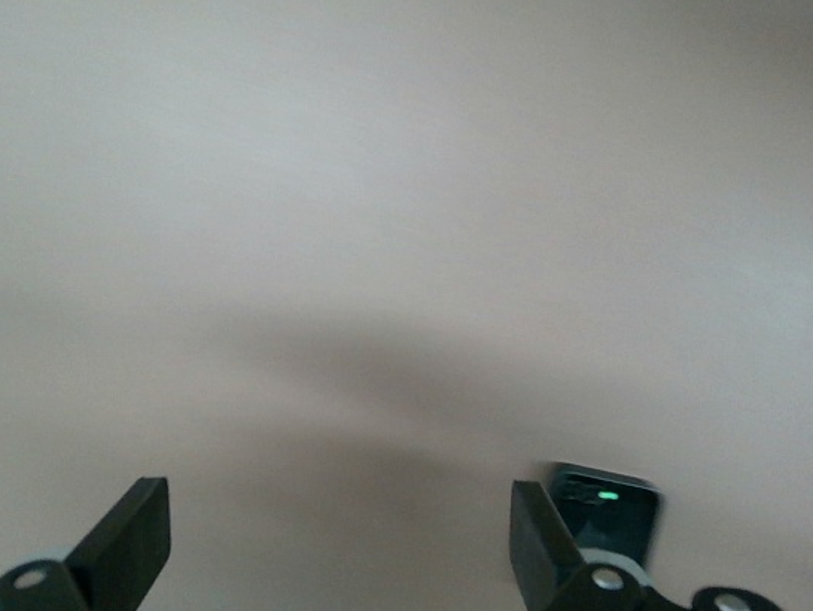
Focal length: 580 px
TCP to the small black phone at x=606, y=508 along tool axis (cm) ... 18.0
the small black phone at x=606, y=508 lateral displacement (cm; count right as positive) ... 15.0
